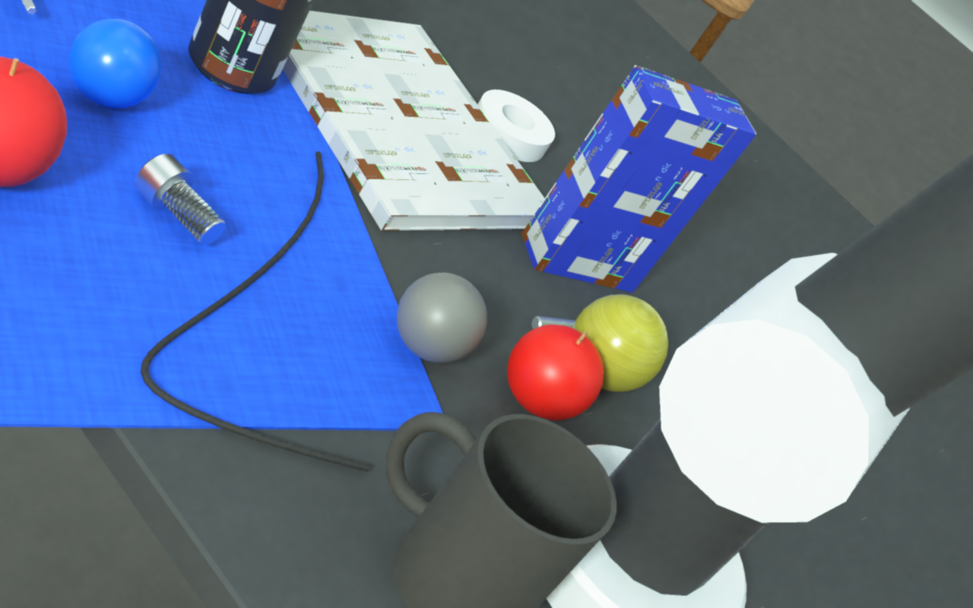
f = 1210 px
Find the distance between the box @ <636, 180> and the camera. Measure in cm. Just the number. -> 85.9
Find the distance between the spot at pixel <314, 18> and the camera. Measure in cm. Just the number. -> 97.4
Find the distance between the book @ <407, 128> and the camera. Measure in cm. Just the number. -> 92.5
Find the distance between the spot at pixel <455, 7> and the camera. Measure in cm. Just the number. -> 115.5
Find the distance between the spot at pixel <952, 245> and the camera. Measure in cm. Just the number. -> 52.3
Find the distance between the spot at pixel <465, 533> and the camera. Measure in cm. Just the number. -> 58.8
